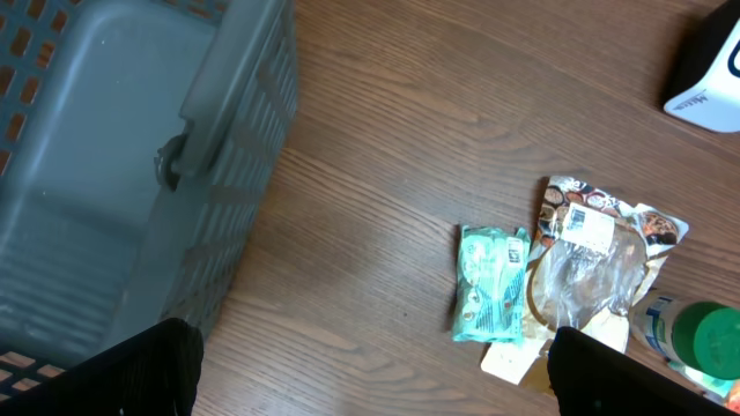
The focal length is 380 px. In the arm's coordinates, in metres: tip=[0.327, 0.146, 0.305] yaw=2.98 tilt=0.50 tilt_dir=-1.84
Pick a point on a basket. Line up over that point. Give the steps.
Basket: at (116, 173)
Where the gripper would land: (353, 251)
Offset right in the image ~ -0.241 m
Offset up in the image ~ 0.078 m
Image right, in the arm's axes = (cos(yaw), sin(yaw)) = (cos(2.98), sin(2.98)) = (-0.987, 0.161)
Image up, in the arm's axes = (-sin(yaw), cos(yaw)) = (-0.161, -0.987)
Move = offset right * image right + offset up * image up = -0.241 * (-0.987, 0.161) + 0.078 * (-0.161, -0.987) = (0.225, -0.116) m
Target = tip + move = (0.327, 0.146) + (0.225, -0.116) = (0.552, 0.030) m
Distance to move = sqrt(0.225**2 + (-0.116)**2) = 0.253 m
Lined up before the move (within 0.02 m)? 0.253 >= 0.02, so no
